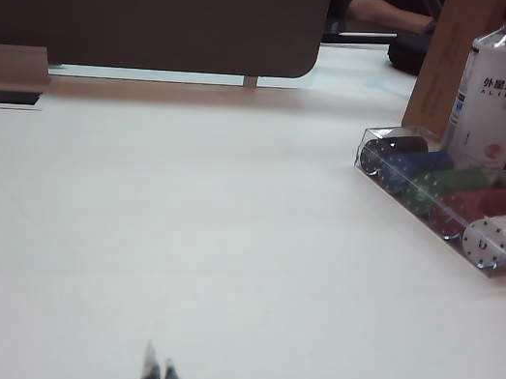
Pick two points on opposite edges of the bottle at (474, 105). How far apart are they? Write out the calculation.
True span ≈ 12.7 cm
Opposite edges: (474, 40), (474, 166)
Span in pixels = 166 - 40 = 126 px
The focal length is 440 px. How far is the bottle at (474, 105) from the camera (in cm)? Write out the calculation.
Distance from the camera = focal length * true span / span in pixels = 440 * 12.7 / 126 = 44.3 cm
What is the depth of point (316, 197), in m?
0.456
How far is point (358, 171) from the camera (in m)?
0.514
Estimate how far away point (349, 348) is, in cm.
29.2
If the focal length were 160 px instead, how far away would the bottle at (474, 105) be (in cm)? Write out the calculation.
Distance from the camera = focal length * true span / span in pixels = 160 * 12.7 / 126 = 16.1 cm
